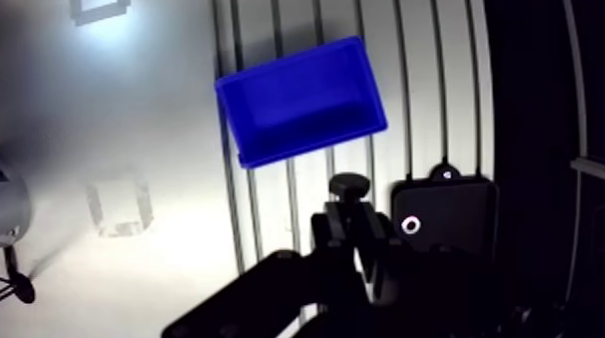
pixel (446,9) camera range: 43.7cm
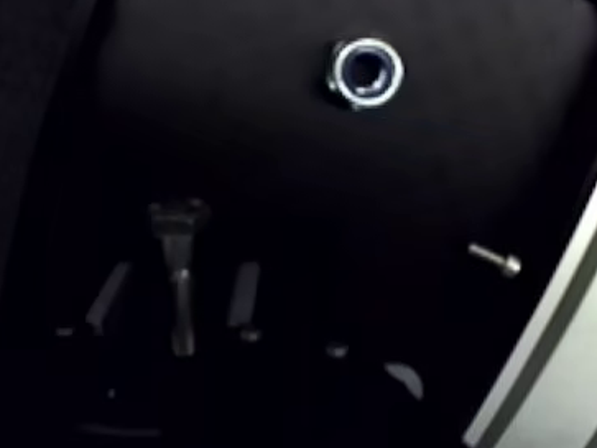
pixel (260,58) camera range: 16.7cm
